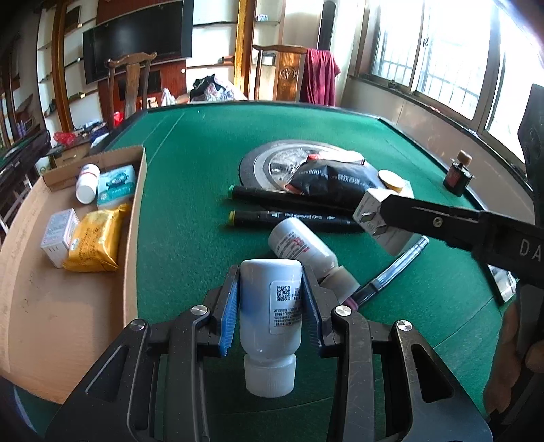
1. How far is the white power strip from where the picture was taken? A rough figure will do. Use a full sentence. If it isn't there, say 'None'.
None
2. At which pixel can you see the yellow packet, and how far away, in cm? If it isn't there, say 'None'.
<97, 238>, 13cm
3. Give a pixel on a teal packet, and its distance along the optical axis in cm. If it isn't there, say 'None'.
<116, 185>, 20cm
4. Give an estimate of the distance between pixel <380, 228> and the pink-tipped pen at pixel <390, 272>. A rough figure will do. Use a full sentence. If it isn't there, say 'None'.
The real-world distance between pixel <380, 228> and the pink-tipped pen at pixel <390, 272> is approximately 8cm.
5. Any white pill bottle in view?
Yes
